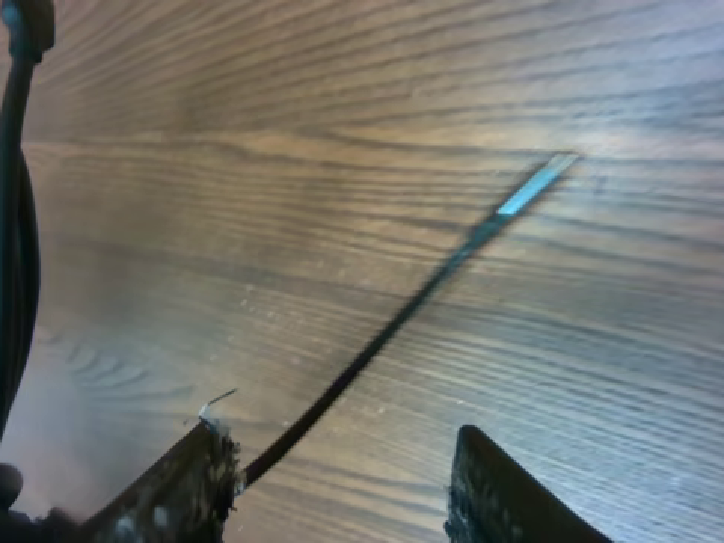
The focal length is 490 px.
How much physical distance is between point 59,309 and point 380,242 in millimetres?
324

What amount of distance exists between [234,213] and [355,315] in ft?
0.30

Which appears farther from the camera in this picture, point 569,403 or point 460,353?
point 460,353

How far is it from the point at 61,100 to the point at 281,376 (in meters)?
0.26

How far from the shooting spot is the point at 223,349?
0.30 metres

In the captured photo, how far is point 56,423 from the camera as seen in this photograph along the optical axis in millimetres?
452

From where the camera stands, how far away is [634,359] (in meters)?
0.18

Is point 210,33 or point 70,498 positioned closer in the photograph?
point 210,33

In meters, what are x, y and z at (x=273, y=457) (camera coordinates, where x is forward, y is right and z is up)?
(0.292, -0.053, -0.112)

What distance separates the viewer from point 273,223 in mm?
256

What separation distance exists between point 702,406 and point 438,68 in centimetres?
15.5

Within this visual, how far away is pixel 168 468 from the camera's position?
7.1 centimetres

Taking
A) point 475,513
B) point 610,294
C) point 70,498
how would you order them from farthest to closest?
point 70,498, point 610,294, point 475,513

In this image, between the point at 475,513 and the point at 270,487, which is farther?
the point at 270,487

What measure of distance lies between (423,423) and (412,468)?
0.03 m

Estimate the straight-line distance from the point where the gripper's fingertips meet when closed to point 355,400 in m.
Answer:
0.16

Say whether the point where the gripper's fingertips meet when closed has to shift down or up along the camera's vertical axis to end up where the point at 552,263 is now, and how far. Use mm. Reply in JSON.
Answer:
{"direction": "up", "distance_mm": 37}

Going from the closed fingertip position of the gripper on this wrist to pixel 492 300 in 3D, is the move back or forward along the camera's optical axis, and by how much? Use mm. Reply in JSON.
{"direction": "forward", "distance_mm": 105}

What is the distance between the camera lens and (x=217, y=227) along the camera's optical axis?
280mm

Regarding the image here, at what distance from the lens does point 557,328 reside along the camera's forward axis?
7.42 inches

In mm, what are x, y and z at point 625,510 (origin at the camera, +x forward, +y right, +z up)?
(188, 100, -91)

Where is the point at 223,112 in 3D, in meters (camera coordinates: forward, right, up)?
(0.260, -0.074, 0.085)

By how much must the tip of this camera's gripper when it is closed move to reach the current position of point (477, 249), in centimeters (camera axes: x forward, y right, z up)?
(10.5, 4.9, 4.3)

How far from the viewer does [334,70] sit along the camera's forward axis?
21.9 centimetres

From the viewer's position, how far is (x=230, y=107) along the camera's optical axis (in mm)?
256

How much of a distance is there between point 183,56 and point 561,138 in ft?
0.68

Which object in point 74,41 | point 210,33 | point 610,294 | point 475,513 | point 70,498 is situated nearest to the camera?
point 475,513
